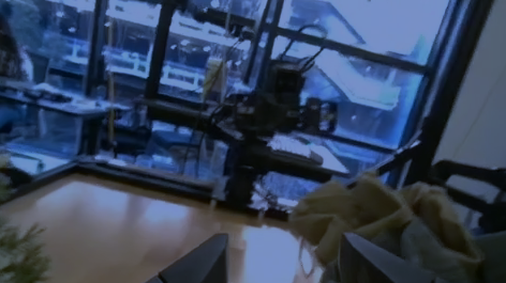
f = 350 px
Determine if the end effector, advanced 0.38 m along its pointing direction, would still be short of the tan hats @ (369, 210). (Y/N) N
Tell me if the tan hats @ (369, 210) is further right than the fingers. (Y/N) Y
